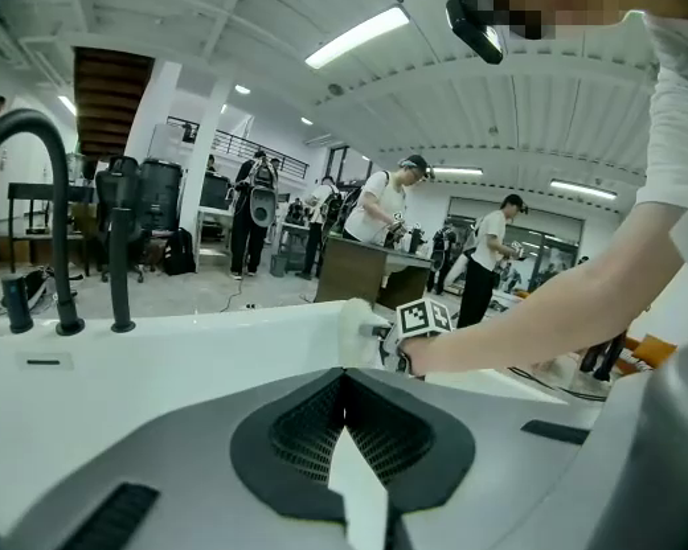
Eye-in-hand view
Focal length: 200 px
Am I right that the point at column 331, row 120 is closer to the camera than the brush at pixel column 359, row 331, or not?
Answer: no
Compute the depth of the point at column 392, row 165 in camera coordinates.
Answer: 429.5 cm
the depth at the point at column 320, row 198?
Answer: 265.4 cm
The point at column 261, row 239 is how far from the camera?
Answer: 232.0 cm
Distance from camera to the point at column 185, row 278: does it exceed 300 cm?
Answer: no
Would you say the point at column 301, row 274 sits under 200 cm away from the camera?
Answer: no
